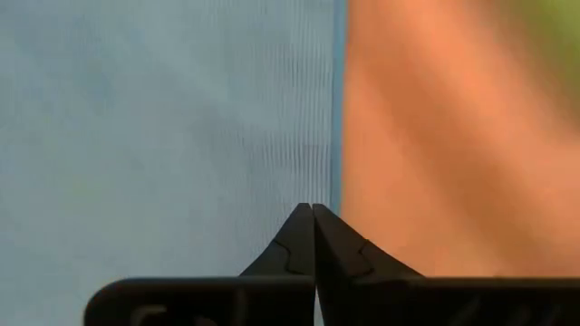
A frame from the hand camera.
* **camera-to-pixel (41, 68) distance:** 6.3 in
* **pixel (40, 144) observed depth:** 6.3 in
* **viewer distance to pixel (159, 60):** 6.1 in
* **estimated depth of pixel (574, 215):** 5.5 in
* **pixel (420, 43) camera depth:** 5.6 in
